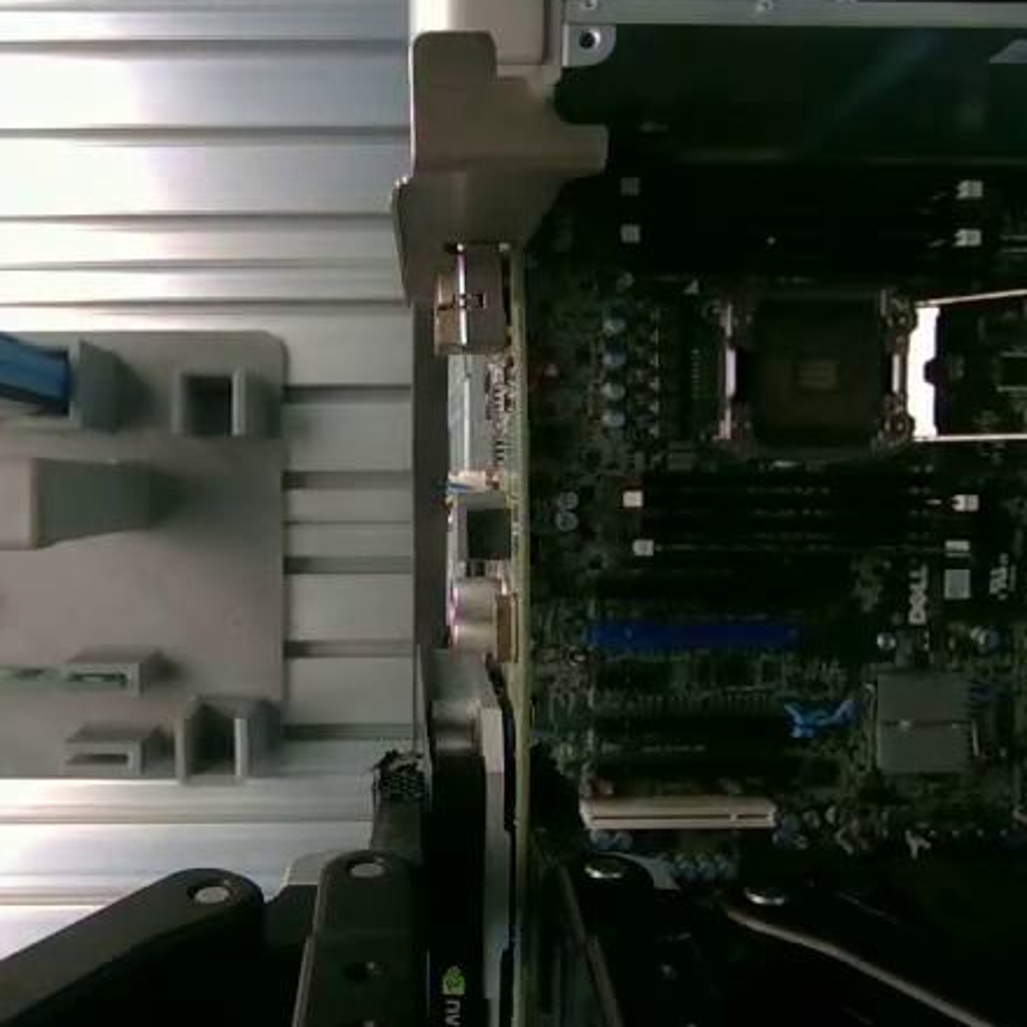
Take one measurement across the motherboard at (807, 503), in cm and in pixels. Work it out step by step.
Physical size ≈ 30.3 cm
Endpoints: (792, 850), (822, 174)
Apparent size = √((822 − 792)² + (850 − 174)²) = 677 px
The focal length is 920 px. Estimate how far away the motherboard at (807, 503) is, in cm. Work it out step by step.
Distance from the camera = focal length × physical size / apparent size = 920 × 30.3 / 677 = 41.2 cm
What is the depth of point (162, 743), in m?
0.42
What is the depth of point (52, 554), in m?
0.42
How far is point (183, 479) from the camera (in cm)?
42.6
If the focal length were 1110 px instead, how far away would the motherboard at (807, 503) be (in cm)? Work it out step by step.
Distance from the camera = focal length × physical size / apparent size = 1110 × 30.3 / 677 = 49.7 cm
